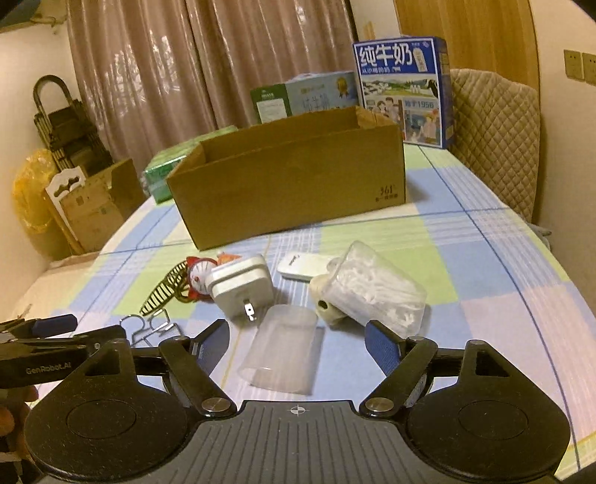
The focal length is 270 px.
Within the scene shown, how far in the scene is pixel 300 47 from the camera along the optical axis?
1188mm

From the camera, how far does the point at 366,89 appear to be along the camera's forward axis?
0.616 meters

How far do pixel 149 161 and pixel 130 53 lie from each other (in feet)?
2.627

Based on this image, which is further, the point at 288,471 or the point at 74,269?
the point at 74,269

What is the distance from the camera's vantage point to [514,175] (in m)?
0.650

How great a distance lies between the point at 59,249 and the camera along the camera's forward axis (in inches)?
47.72

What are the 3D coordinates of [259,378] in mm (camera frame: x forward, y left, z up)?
(224, 33, -104)

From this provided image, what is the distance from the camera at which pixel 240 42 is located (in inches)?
47.76

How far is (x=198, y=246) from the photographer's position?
0.418 m

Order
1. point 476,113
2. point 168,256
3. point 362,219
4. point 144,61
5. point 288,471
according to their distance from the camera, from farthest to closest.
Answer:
point 144,61, point 476,113, point 168,256, point 362,219, point 288,471

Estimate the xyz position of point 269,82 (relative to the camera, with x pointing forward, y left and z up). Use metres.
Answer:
(1.364, 0.163, 1.006)

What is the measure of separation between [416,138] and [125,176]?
1.262m

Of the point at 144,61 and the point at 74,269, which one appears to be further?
the point at 144,61

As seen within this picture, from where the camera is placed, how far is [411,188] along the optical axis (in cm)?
44.7

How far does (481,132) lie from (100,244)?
1.694 m

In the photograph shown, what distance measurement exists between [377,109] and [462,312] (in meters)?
0.599

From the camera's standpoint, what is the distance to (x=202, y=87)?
1345 mm

